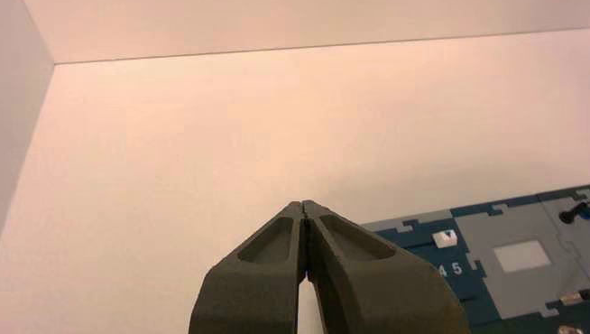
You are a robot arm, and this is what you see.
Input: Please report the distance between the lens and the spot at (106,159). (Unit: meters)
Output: 0.514 m from the camera.
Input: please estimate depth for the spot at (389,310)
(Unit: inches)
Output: It's 2.9 in away.
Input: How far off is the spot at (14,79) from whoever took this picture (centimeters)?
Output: Roughly 49.4 cm.
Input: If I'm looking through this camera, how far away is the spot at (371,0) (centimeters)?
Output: It's roughly 60.5 cm from the lens.
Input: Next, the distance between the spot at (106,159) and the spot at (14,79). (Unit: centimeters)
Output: Roughly 15.9 cm.
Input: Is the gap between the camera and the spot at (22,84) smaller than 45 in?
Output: Yes.
